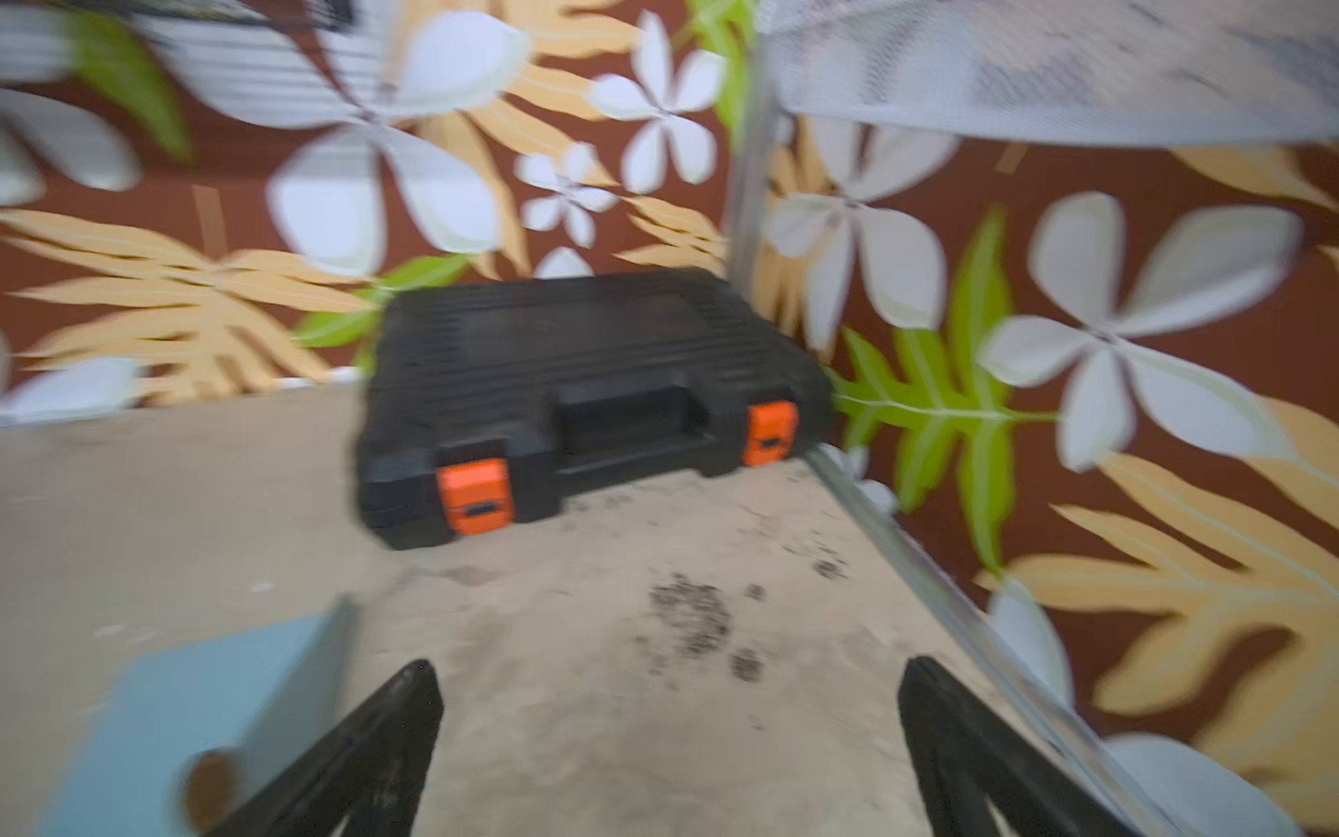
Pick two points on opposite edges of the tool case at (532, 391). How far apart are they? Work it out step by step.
True size ≈ 35.3 cm
Edge pixels: (356, 435), (775, 331)
Apparent size = √((775 − 356)² + (435 − 331)²) = 432 px
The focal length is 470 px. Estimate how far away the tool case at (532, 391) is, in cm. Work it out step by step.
Depth = focal length × true size / apparent size = 470 × 35.3 / 432 = 38.4 cm
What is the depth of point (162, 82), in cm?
35.2
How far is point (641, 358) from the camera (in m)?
0.398
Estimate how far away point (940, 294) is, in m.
0.365
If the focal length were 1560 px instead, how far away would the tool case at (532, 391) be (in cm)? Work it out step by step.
Depth = focal length × true size / apparent size = 1560 × 35.3 / 432 = 127.5 cm
